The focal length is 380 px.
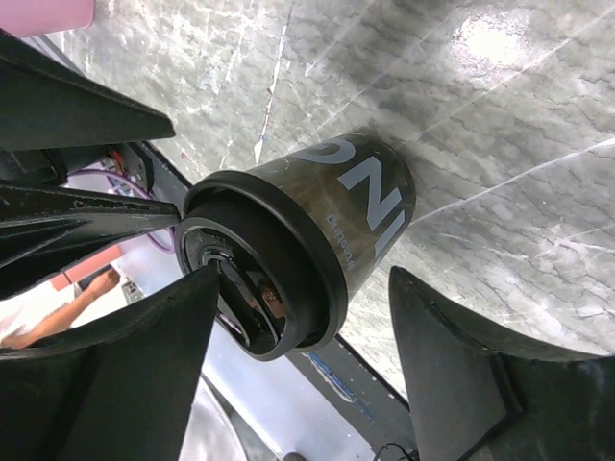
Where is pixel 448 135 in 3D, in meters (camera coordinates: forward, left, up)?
(0.180, -0.064, 0.044)

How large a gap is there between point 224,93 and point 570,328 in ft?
0.866

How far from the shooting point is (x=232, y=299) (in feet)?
0.527

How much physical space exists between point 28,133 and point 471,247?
8.53 inches

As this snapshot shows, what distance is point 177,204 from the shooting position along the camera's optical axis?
443 mm

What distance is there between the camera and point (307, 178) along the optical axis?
151mm

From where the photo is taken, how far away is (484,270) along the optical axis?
8.06 inches

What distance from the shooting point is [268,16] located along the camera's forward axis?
0.710 feet

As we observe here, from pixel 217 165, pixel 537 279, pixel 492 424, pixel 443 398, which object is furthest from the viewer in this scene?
pixel 217 165

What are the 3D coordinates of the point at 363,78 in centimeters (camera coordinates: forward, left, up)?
(19.5, -2.5, 7.8)

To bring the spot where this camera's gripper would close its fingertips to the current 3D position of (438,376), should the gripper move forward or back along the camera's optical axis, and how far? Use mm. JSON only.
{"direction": "back", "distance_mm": 58}

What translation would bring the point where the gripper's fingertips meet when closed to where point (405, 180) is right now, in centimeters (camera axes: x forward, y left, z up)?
(4.4, -5.1, 4.3)

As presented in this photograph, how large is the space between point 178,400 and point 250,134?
21.2 cm

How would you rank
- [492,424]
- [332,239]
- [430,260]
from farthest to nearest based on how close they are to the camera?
[430,260] > [332,239] > [492,424]

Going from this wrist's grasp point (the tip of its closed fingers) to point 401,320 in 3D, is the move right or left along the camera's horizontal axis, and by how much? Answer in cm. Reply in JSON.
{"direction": "right", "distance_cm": 3.5}

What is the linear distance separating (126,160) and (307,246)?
1.357 feet

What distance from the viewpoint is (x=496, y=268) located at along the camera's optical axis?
0.199 meters

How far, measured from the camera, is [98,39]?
0.376 m

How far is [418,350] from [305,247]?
0.163ft

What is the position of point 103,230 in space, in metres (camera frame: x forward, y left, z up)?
(0.149, 0.084, -0.001)

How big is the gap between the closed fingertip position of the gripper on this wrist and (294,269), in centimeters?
1.6

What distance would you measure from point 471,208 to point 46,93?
7.59 inches

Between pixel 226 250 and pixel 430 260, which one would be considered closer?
pixel 226 250

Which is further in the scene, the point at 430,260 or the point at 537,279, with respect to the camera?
the point at 430,260

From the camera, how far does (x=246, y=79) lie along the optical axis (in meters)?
0.256

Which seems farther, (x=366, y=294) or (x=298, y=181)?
(x=366, y=294)

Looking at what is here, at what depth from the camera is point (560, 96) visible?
142mm
